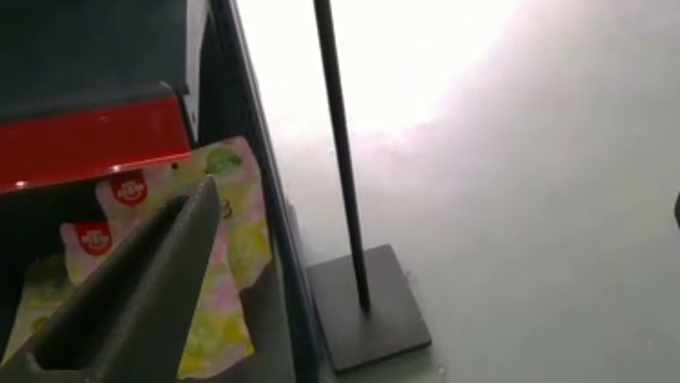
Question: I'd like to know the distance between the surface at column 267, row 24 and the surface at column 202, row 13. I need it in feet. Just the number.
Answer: 5.8

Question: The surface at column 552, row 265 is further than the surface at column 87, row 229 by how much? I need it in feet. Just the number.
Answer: 2.6

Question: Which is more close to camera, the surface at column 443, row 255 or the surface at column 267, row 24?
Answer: surface at column 443, row 255

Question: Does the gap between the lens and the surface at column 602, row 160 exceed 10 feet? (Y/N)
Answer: N

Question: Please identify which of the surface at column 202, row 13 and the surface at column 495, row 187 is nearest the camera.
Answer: surface at column 202, row 13

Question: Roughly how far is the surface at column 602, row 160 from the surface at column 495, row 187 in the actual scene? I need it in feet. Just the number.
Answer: 1.1

